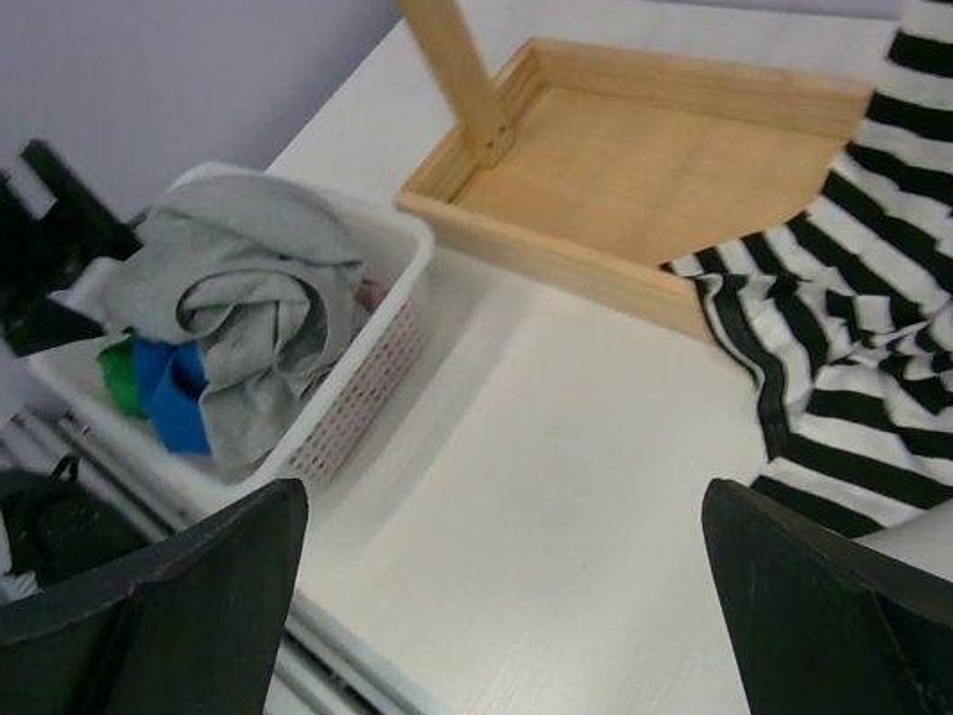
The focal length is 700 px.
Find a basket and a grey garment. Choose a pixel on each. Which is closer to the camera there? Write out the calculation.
Basket: pixel (393, 241), depth ~ 58.0 cm
Grey garment: pixel (246, 267), depth ~ 50.5 cm
Comparison: 50.5 < 58.0
Answer: grey garment
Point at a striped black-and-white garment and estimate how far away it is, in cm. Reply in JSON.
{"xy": [943, 344], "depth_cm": 31.9}
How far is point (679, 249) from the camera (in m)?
0.583
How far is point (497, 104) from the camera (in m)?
0.678
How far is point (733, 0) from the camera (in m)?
0.717
